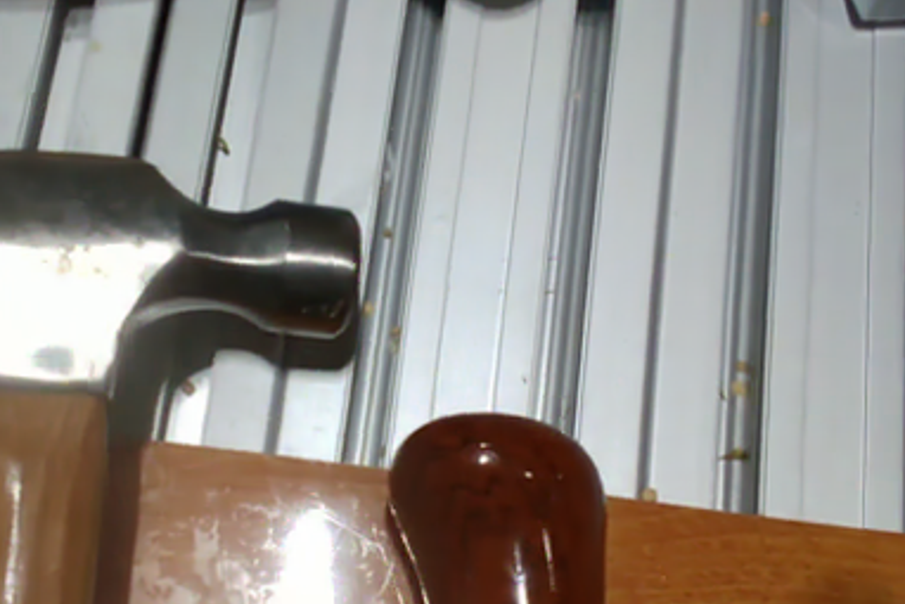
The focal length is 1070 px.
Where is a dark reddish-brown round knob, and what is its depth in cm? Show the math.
Position in the image: (501, 508)
Endpoints: (415, 577), (602, 572)
Size in pixels = √((602 − 415)² + (577 − 572)²) = 187 px
Physical size ≈ 3.6 cm
Depth = focal length × physical size ÷ size in pixels = 1070 × 3.6 ÷ 187 = 20.6 cm
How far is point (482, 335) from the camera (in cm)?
26.8
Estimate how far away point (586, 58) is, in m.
0.288
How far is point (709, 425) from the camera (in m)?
0.263
